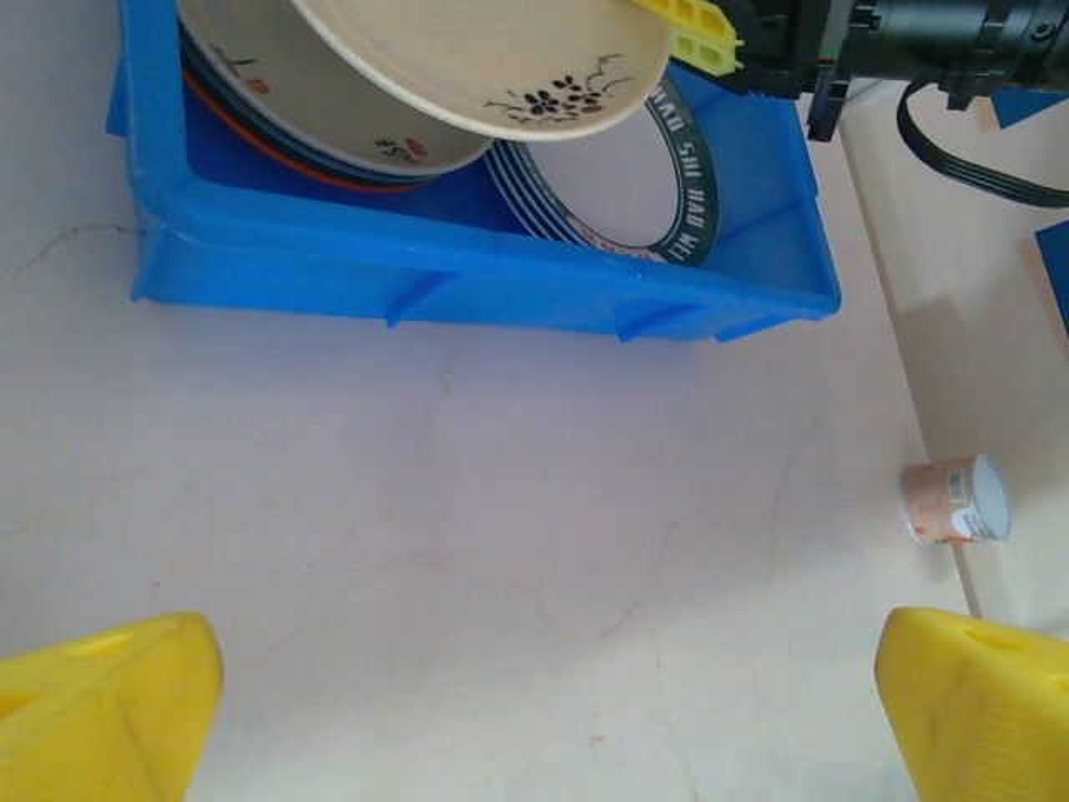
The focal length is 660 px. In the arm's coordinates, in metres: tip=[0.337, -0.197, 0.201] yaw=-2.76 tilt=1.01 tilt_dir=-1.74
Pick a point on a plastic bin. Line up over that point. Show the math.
Plastic bin: at (239, 233)
Where the gripper would land: (212, 648)
Gap right in the image ≈ -0.033 m, after correcting for the viewing angle (in raw pixels, the point is right of the landing spot)
Gap up in the image ≈ 0.104 m
Image right, in the arm's axes = (cos(yaw), sin(yaw)) = (cos(-2.76), sin(-2.76)) = (-0.928, -0.372)
Image up, in the arm's axes = (-sin(yaw), cos(yaw)) = (0.372, -0.928)
Move = gap right × image right + gap up × image up = -0.033 × (-0.928, -0.372) + 0.104 × (0.372, -0.928) = (0.069, -0.084) m
Target = tip + move = (0.337, -0.197) + (0.069, -0.084) = (0.406, -0.281) m
Length of the move = √(0.069² + (-0.084)²) = 0.109 m
Lined up before the move (within 0.02 m)? 0.109 ≥ 0.02, so no
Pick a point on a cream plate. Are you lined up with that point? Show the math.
Cream plate: at (528, 71)
Where the gripper would land: (212, 648)
Gap right in the image ≈ 0.043 m
Gap up in the image ≈ 0.188 m
Image right, in the arm's axes = (cos(yaw), sin(yaw)) = (cos(-2.76), sin(-2.76)) = (-0.928, -0.372)
Image up, in the arm's axes = (-sin(yaw), cos(yaw)) = (0.372, -0.928)
Move = gap right × image right + gap up × image up = 0.043 × (-0.928, -0.372) + 0.188 × (0.372, -0.928) = (0.030, -0.190) m
Target = tip + move = (0.337, -0.197) + (0.030, -0.190) = (0.367, -0.387) m
Length of the move = √(0.030² + (-0.190)²) = 0.192 m
Lined up (within 0.02 m)? 0.192 ≥ 0.02, so no
